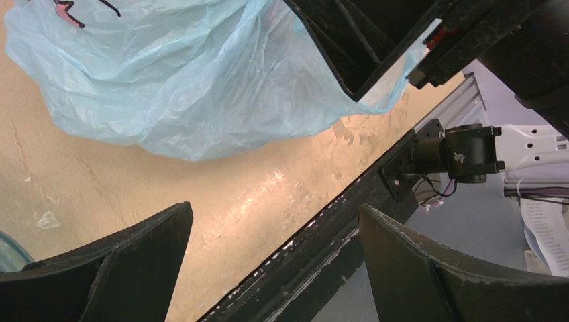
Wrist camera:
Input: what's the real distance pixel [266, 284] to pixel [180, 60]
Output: Looks like 29.2 centimetres.
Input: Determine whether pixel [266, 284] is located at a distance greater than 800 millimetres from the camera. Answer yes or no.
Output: No
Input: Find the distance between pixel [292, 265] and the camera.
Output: Roughly 39.6 centimetres.
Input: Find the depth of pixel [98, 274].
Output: It's about 7.4 centimetres away.
